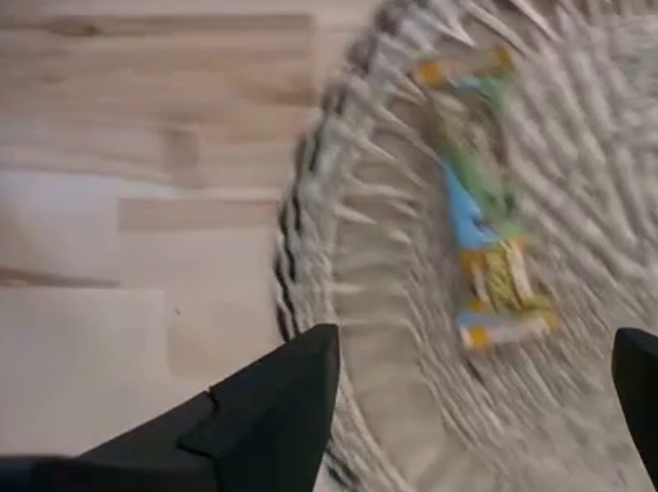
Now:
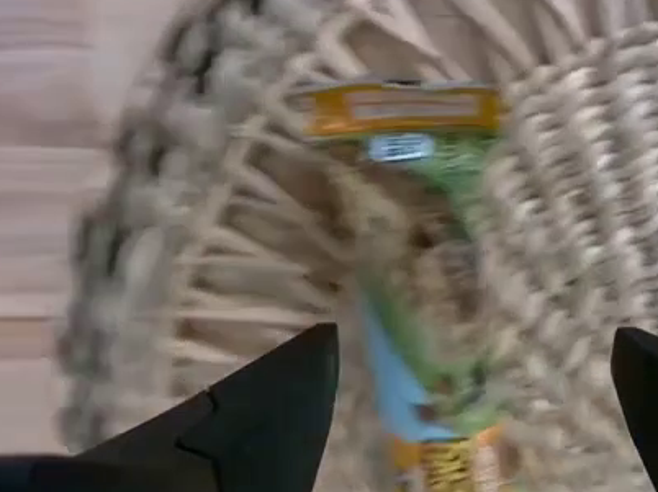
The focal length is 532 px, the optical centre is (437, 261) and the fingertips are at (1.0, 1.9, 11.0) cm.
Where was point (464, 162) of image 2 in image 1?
[493, 84]
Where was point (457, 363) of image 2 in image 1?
[497, 189]
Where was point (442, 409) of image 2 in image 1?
[491, 219]
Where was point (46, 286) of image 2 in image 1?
[277, 183]
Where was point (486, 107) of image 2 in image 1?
[503, 60]
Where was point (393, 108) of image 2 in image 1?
[459, 65]
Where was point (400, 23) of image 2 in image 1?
[461, 36]
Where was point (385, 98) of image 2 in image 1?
[455, 62]
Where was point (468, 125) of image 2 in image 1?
[495, 67]
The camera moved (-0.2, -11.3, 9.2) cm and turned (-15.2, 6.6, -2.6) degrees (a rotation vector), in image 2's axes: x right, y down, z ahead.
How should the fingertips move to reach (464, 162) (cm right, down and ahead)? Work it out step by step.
Match in image 1: (493, 84)
Lens distortion: small
Without the rotation = (493, 84) rotated by (15.2, -6.6, 2.6) degrees = (447, -89)
Shift in y = -89 - 162 = -251 px
Pixels from centre = -89 - 261 = -350 px
Depth = (focal length × move down - pixels from centre × move ahead) / shift = (532 × (-11.3) - (-350) × 9.2) / (-251) = (-6011.6 - (-3220)) / (-251) = -2791.6 / (-251) = 11.1 cm
Right of the camera = (x - centre x) × depth / focal length = (464 - 437) × 11.1 / 532 = 0.6 cm
Down from the camera = (y - centre y) × depth / focal length = (162 - 261) × 11.1 / 532 = -2.1 cm
Offset = (right, down, depth) - fingertips = (0.6, -2.1, 11.1) - (1.0, 1.9, 11.0) = (-0.4, -4.0, 0.1) cm
Between the fingers? no
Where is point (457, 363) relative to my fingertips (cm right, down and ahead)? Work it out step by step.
Match in image 1: (497, 189)
Lens distortion: small
Without the rotation = (497, 189) rotated by (15.2, -6.6, 2.6) degrees = (444, 39)
Shift in y = 39 - 363 = -324 px
Pixels from centre = 39 - 261 = -222 px
Depth = (focal length × move down - pixels from centre × move ahead) / shift = (532 × (-11.3) - (-222) × 9.2) / (-324) = (-6011.6 - (-2042.4)) / (-324) = -3969.2 / (-324) = 12.3 cm
Right of the camera = (x - centre x) × depth / focal length = (457 - 437) × 12.3 / 532 = 0.5 cm
Down from the camera = (y - centre y) × depth / focal length = (363 - 261) × 12.3 / 532 = 2.4 cm
Offset = (right, down, depth) - fingertips = (0.5, 2.4, 12.3) - (1.0, 1.9, 11.0) = (-0.5, 0.5, 1.3) cm
Between the fingers? maybe
